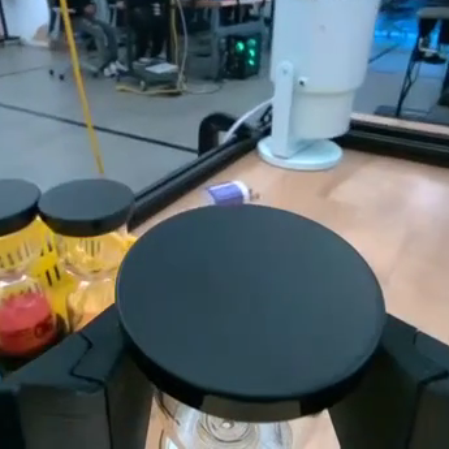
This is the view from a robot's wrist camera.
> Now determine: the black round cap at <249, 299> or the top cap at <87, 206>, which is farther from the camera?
top cap
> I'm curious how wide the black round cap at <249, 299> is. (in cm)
4.6
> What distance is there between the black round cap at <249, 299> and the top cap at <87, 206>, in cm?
13.9
